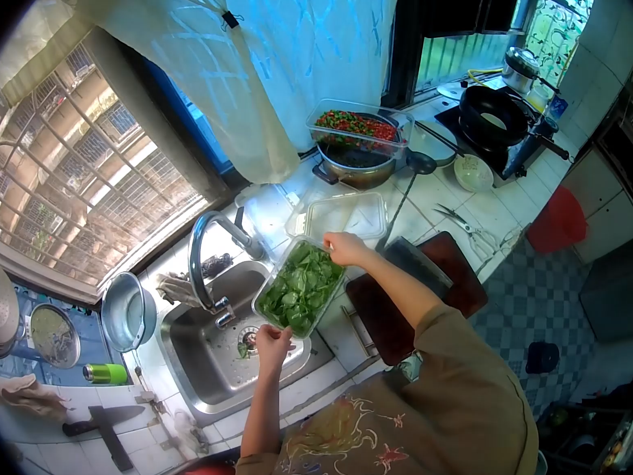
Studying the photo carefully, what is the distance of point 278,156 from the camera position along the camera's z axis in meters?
0.61

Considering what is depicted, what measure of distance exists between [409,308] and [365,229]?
1.101 feet

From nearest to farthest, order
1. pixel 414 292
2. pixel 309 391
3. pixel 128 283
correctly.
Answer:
pixel 414 292, pixel 309 391, pixel 128 283

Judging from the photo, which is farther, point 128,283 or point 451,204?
point 128,283

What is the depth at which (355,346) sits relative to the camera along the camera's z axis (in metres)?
0.59

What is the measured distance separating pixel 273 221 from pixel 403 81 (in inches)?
27.90

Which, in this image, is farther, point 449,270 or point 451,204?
point 451,204

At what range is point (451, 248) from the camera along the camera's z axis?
640mm

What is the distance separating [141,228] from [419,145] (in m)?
0.90

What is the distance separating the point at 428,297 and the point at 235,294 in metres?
0.59

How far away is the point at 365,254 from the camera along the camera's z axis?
49.1cm

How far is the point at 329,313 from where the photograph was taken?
0.64 meters

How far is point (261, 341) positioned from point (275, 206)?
44.9 cm

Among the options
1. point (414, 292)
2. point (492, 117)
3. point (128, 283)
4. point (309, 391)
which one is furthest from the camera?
point (128, 283)

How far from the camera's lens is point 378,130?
65.6 centimetres

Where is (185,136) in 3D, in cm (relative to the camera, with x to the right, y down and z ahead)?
(-35.0, -26.7, 56.1)

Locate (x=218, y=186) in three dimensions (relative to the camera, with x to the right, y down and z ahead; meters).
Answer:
(-0.303, -0.156, 0.720)

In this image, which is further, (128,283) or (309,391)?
(128,283)

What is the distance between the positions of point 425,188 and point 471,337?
563mm

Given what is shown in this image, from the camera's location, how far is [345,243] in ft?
1.71

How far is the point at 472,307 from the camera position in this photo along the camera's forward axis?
531mm

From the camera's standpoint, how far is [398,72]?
0.72 meters

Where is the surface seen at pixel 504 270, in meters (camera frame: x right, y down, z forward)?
(1.182, 0.206, 1.248)
